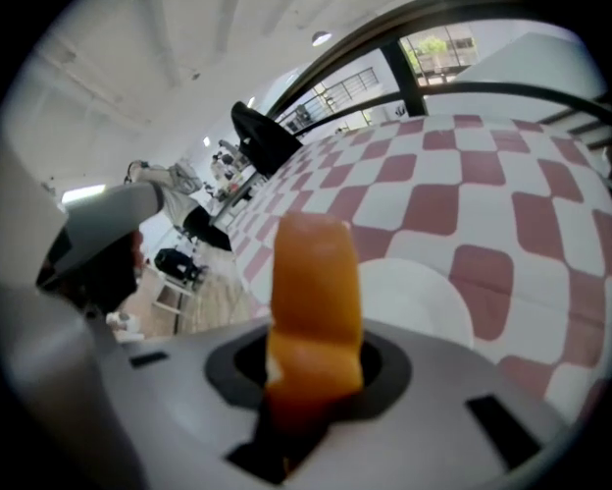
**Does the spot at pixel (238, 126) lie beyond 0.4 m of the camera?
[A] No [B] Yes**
B

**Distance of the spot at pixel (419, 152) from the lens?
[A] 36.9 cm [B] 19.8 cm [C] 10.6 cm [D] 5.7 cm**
B

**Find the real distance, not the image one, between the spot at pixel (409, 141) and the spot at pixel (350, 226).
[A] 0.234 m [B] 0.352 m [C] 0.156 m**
A

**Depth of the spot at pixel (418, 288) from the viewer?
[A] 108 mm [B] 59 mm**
A

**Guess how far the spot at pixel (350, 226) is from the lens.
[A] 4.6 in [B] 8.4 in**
B

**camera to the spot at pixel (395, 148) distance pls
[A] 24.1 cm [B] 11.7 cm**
A

